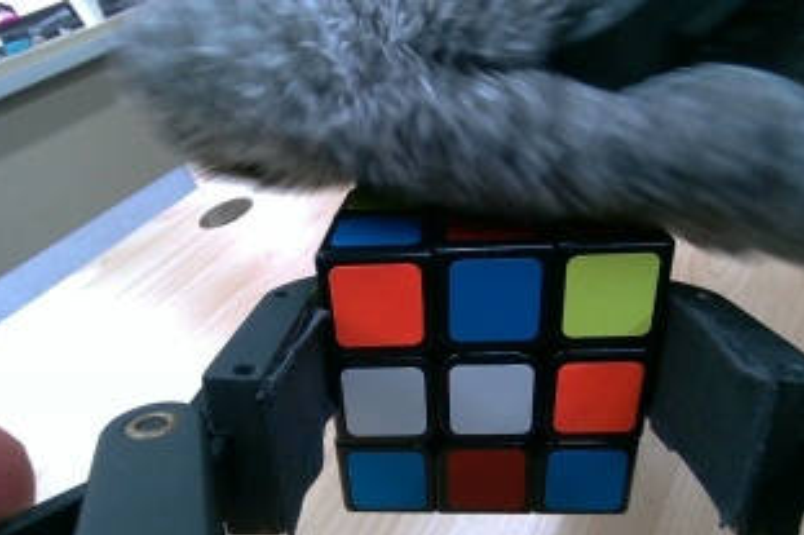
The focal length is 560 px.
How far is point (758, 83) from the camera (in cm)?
8.5
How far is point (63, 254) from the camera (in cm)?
147.1
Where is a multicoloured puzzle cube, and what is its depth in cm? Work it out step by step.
Location: (487, 376)
Opposite edges: (335, 348), (649, 386)
Size in pixels = √((649 - 335)² + (386 - 348)²) = 316 px
Physical size ≈ 5.4 cm
Distance from the camera = focal length · physical size / size in pixels = 560 · 5.4 / 316 = 9.6 cm
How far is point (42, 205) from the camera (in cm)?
141.3
